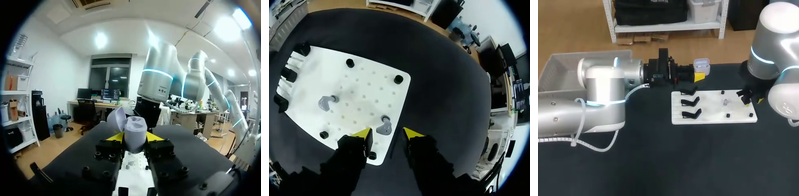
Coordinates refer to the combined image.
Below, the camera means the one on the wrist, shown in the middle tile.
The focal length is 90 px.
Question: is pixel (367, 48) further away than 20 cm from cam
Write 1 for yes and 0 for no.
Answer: 0

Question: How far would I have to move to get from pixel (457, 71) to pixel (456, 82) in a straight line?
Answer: ~3.3 cm

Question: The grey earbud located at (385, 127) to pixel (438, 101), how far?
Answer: ~11.5 cm

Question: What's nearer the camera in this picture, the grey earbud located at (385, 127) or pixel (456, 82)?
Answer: the grey earbud located at (385, 127)

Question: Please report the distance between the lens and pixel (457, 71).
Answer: ~19.7 cm

